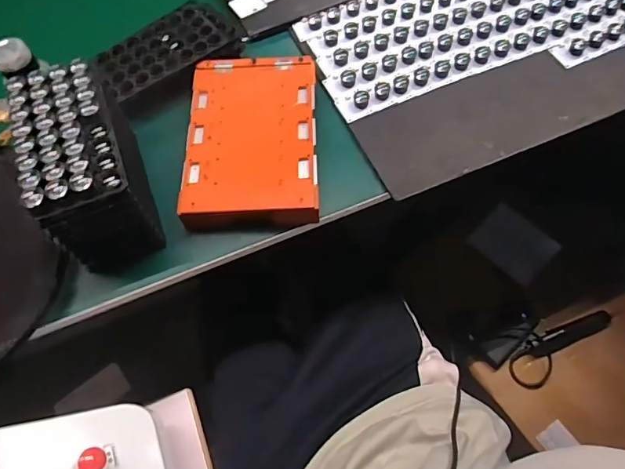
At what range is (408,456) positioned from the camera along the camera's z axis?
50.2cm

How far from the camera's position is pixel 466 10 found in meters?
0.705

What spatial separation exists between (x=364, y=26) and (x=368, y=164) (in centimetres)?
25.1

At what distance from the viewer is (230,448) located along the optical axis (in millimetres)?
635

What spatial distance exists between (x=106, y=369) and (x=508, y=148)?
1.116 m

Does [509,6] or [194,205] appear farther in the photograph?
[509,6]

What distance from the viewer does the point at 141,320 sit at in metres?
1.230

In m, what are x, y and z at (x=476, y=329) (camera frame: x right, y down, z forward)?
(0.366, 0.215, 0.995)

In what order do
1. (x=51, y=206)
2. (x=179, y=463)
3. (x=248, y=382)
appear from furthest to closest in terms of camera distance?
(x=248, y=382)
(x=179, y=463)
(x=51, y=206)

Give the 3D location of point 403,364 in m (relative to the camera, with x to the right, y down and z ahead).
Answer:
(0.126, 0.182, 0.618)

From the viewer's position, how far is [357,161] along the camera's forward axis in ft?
1.979

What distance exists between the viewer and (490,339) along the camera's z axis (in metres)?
0.992

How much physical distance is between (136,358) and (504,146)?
1.064 metres

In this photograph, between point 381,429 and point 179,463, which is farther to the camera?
point 179,463

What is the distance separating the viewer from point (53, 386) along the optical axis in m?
1.140

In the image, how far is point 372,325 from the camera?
66.9 centimetres

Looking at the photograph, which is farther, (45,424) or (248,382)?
(248,382)

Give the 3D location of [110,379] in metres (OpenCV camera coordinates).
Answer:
(-0.540, 0.390, 1.188)

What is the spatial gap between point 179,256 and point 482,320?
28.23 inches

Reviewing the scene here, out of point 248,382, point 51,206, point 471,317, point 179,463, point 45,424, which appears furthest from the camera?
point 471,317

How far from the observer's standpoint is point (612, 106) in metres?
0.592

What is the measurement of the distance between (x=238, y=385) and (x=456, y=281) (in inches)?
22.52

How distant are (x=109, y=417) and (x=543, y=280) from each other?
0.934 metres
